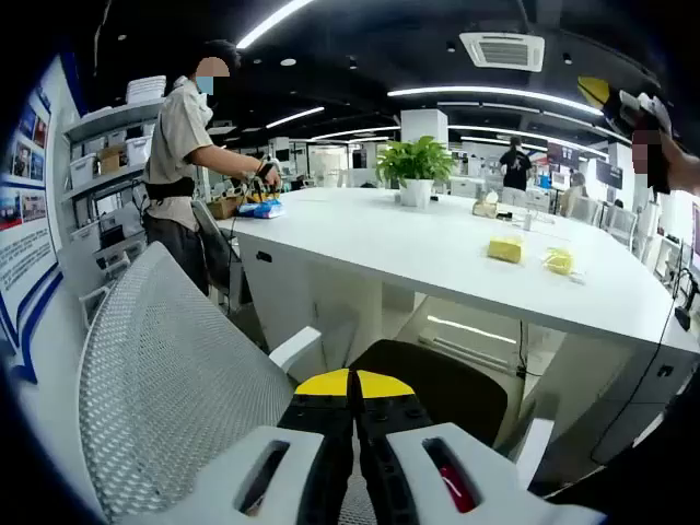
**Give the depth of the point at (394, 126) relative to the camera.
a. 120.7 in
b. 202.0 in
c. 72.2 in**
b. 202.0 in

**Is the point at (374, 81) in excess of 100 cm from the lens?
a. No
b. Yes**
b. Yes

